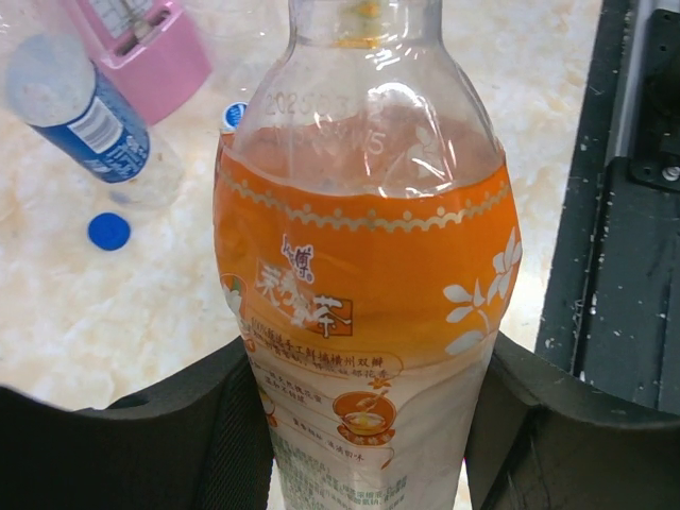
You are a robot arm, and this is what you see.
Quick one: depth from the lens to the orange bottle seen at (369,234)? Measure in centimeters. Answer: about 7.1 cm
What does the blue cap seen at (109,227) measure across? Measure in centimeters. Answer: about 3.0 cm
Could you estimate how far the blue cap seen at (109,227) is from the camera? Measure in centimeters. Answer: about 37.3 cm
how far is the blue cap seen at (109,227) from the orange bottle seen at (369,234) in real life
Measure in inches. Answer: about 14.6 in
